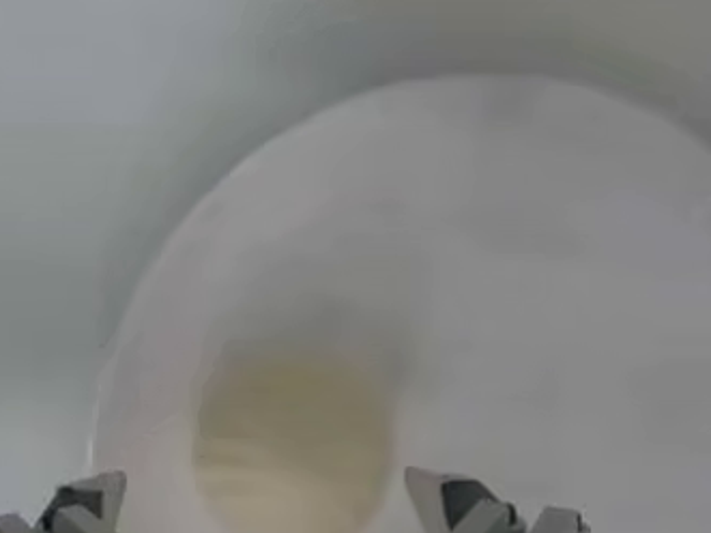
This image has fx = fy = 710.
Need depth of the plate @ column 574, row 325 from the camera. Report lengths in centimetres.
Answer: I'd say 30.9 cm.
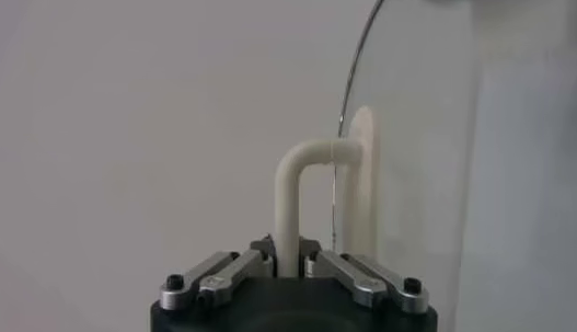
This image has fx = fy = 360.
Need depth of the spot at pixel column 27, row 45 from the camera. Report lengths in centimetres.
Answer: I'd say 51.6 cm.
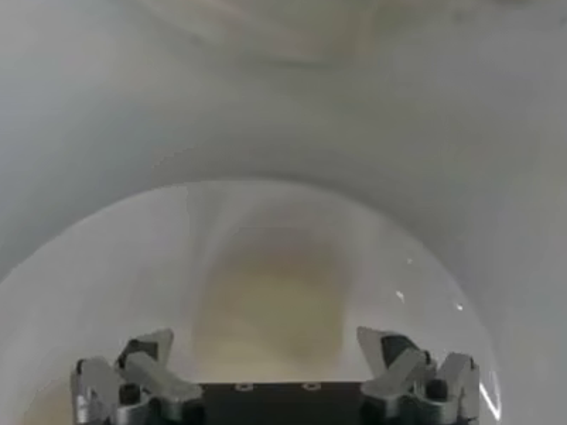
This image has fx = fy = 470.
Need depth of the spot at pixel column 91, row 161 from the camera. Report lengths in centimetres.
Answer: I'd say 23.3 cm.
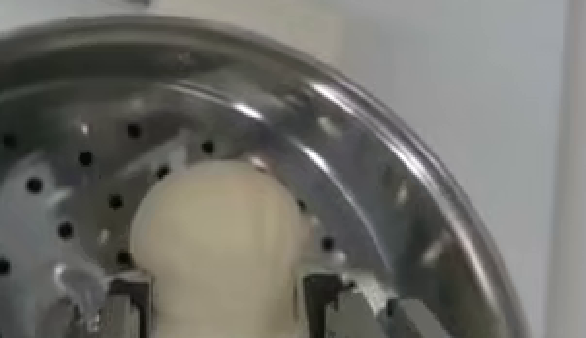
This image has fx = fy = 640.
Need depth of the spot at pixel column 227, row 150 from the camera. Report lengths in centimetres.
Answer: I'd say 28.4 cm.
